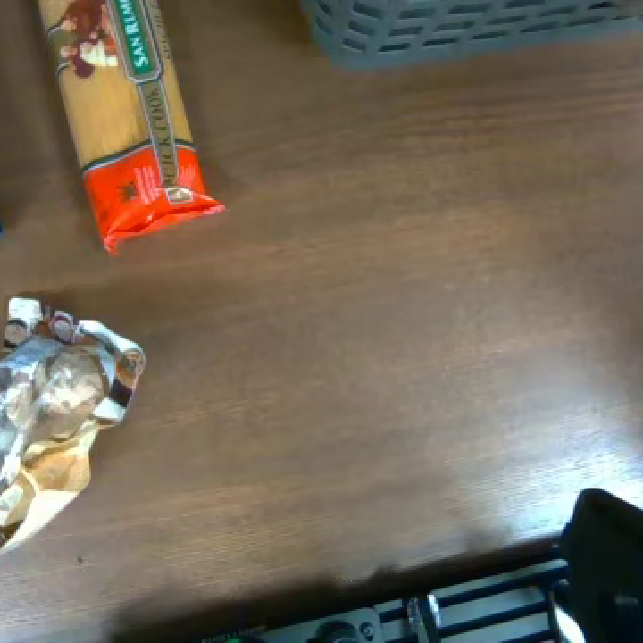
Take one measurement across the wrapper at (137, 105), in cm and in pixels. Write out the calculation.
Physical span ~ 8.2 cm
Edges: (69, 127), (180, 92)
Apparent span = sqrt((180 - 69)**2 + (127 - 92)**2) = 116 px
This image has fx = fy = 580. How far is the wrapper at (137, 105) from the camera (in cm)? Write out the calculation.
Distance = focal length * physical span / apparent span = 580 * 8.2 / 116 = 41.0 cm
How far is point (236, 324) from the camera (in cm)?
42.9
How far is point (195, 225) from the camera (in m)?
0.432
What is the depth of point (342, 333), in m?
0.435
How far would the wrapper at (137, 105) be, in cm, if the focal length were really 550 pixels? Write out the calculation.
Distance = focal length * physical span / apparent span = 550 * 8.2 / 116 = 38.9 cm
